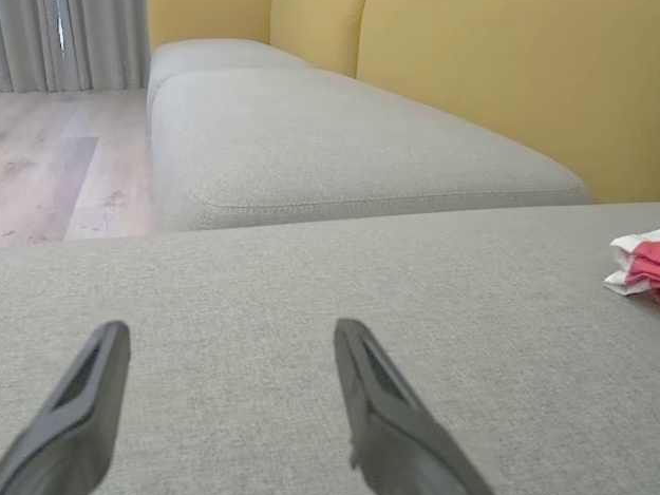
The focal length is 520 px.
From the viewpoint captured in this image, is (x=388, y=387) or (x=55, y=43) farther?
(x=55, y=43)

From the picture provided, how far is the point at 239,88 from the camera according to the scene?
1122 mm

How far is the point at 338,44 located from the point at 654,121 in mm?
1202

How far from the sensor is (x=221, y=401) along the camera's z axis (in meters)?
0.219

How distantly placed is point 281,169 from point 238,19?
226.6 centimetres

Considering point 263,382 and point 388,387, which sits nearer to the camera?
point 388,387

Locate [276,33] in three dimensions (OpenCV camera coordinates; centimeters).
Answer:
(-26.2, -101.7, 254.0)

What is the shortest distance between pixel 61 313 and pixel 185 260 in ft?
0.324

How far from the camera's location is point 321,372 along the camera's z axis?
245 millimetres

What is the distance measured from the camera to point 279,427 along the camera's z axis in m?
0.210

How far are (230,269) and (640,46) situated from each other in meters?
0.671

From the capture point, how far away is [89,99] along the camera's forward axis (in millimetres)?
2959

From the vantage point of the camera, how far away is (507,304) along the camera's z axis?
31.6cm

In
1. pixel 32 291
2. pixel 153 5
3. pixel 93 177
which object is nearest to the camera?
pixel 32 291

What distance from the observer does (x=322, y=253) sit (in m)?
0.370

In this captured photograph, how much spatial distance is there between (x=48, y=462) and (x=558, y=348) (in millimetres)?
267

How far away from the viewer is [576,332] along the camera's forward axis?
0.296 metres

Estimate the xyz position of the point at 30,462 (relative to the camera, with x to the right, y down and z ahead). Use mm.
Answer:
(-40, 29, 62)

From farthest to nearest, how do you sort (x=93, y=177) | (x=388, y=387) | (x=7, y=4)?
(x=7, y=4)
(x=93, y=177)
(x=388, y=387)

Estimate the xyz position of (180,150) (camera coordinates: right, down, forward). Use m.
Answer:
(-0.229, -0.150, 0.781)

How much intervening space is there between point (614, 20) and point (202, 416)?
812mm

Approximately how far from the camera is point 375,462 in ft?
0.271

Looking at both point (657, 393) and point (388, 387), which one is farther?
point (657, 393)
